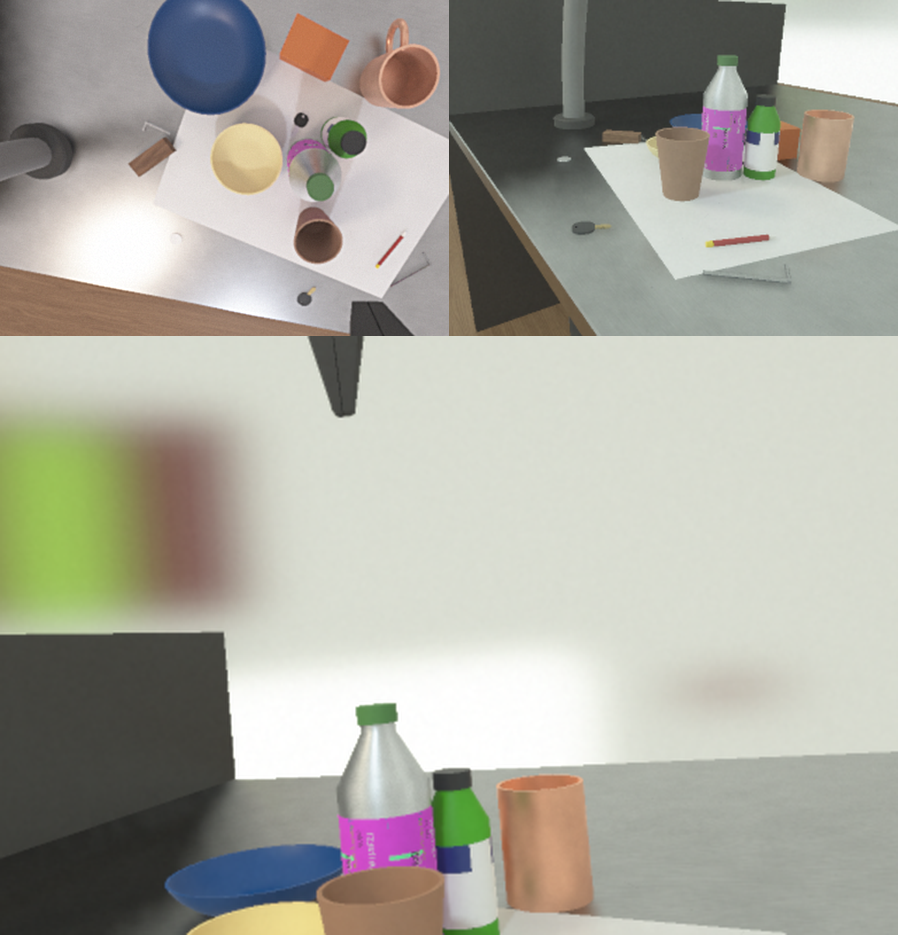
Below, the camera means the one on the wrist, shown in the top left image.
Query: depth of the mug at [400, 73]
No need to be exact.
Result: 18 inches.
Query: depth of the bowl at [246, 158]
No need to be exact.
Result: 21 inches.
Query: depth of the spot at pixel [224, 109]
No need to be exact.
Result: 19 inches.
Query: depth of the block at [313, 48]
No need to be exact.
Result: 17 inches.
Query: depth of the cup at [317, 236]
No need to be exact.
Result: 21 inches.
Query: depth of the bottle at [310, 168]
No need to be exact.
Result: 14 inches.
